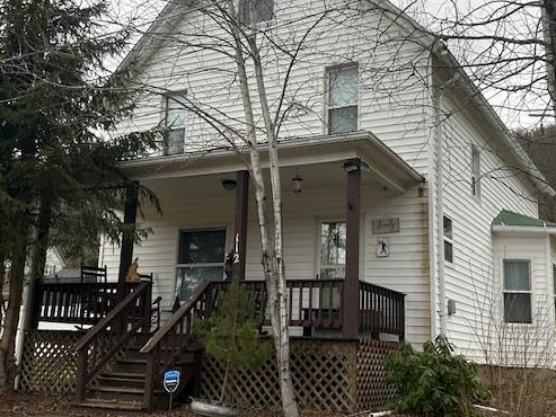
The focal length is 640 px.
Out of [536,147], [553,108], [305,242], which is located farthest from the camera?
[305,242]

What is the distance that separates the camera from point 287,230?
1124cm

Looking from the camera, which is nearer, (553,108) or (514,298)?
(553,108)

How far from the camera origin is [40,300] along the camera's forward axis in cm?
1087

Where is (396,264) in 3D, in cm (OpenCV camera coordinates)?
(190, 89, 1017)

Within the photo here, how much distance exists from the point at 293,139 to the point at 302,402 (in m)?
3.53

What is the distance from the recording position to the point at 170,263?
12228mm

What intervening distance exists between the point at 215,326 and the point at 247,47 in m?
3.68

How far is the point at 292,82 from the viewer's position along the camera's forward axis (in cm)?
1181

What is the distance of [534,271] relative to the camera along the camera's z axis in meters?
12.7

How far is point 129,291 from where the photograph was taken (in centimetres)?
1031

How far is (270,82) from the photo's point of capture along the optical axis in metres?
11.9

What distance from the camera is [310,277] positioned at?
35.7 ft

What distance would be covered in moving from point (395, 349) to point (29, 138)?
622cm

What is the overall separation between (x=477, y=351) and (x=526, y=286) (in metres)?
1.96

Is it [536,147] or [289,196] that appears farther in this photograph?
[289,196]

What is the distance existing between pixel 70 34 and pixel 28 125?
1.78m

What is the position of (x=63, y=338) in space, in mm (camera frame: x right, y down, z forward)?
(-3423, 2081, 10234)

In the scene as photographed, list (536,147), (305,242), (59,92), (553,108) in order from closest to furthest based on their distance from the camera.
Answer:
(553,108) → (536,147) → (59,92) → (305,242)

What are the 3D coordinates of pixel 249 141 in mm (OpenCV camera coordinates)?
(-349, -832, 7901)

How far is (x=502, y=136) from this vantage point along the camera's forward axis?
13269 mm

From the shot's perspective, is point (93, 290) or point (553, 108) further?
point (93, 290)

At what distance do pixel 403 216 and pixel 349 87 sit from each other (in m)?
2.60
